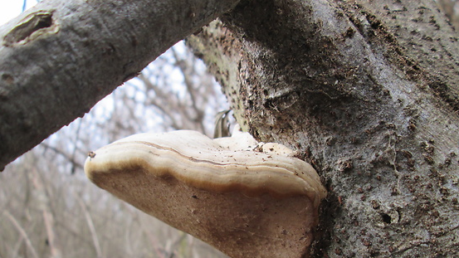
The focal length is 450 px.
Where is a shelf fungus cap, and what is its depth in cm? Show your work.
Location: (219, 193)
Edge pixels: (91, 152), (315, 226)
Span in the image = sqrt((315 - 91)**2 + (226 - 152)**2) = 236 px
Actual span ~ 10.0 cm
Depth = focal length * actual span / span in the image = 450 * 10.0 / 236 = 19.1 cm
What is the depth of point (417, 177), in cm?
18.2
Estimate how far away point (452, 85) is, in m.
0.213
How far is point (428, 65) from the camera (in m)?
0.220
